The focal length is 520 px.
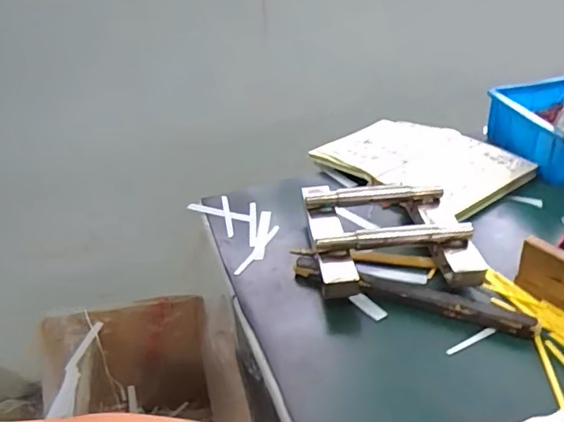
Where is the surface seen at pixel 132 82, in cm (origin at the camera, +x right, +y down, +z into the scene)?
(-51.9, -44.5, 179.5)

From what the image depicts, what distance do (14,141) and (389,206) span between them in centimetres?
145.4

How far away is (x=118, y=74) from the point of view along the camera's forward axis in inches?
69.70

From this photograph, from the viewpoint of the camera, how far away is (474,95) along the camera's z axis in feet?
6.89

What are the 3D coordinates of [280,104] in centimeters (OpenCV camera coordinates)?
(-0.6, -41.2, 200.9)

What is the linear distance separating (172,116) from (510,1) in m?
1.25

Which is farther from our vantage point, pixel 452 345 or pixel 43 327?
pixel 43 327

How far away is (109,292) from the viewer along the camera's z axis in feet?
3.88

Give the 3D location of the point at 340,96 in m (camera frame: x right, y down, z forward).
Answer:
(0.236, -0.463, 2.104)

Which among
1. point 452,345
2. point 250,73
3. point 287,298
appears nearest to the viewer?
point 452,345

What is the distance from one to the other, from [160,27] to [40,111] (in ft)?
1.73

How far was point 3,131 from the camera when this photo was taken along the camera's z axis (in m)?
1.72

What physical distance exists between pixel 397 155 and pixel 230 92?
4.039ft

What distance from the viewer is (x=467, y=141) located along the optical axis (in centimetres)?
82.9

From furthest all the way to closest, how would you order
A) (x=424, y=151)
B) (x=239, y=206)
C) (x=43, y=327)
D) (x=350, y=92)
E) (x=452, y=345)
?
(x=350, y=92) > (x=43, y=327) > (x=424, y=151) > (x=239, y=206) > (x=452, y=345)

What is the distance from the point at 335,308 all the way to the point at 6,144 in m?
1.56

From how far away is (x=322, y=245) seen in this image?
0.59 m

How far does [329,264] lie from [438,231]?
0.13 meters

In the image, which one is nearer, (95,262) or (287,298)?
(287,298)

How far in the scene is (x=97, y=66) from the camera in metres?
1.73

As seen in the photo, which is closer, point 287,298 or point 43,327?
point 287,298

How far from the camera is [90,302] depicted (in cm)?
119.9

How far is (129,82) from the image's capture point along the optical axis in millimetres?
1794
